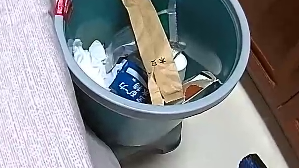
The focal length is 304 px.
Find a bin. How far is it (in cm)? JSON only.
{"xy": [236, 23], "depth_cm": 35.6}
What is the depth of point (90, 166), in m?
0.217
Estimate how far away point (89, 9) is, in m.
0.418
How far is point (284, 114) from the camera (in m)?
0.636
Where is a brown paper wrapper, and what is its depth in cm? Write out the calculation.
Location: (150, 38)
Edges: (137, 47), (167, 38)
Size in the image = sqrt((167 - 137)^2 + (47 - 38)^2) = 31 px
Real size: about 4.0 cm
Distance = focal length * real size / size in the image = 304 * 4.0 / 31 = 39.2 cm
